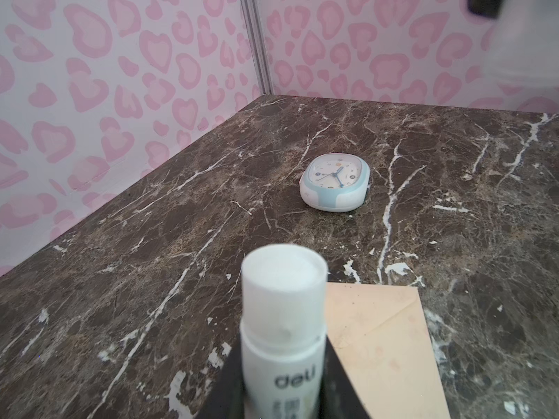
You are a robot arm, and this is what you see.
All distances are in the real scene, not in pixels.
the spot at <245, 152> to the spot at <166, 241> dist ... 24.0cm
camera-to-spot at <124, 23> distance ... 45.6cm
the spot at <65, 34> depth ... 39.9cm
